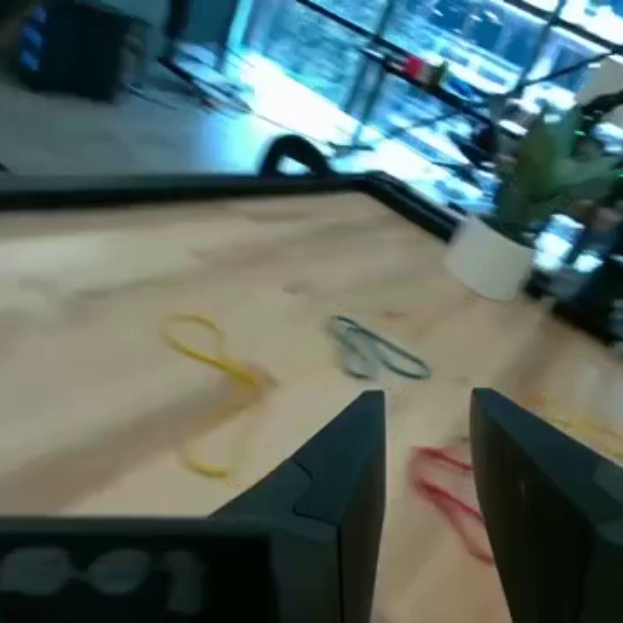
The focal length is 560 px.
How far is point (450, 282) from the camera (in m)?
0.661
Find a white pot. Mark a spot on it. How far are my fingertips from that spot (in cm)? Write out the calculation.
Where the fingertips would meet: pixel (434, 415), depth ≈ 11.0 cm
White pot: pixel (488, 260), depth ≈ 65.1 cm
Ahead = object depth − fingertip depth = 65.1 − 11.0 = 54.1 cm
Right of the fingertips ≈ 11.3 cm
Down from the fingertips ≈ -8.5 cm
Straight-line distance = √(ahead² + right² + down²) = √(54.1² + 11.3² + (-8.5)²) = 55.9 cm
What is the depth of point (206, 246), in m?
0.471
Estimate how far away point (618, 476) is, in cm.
7.0
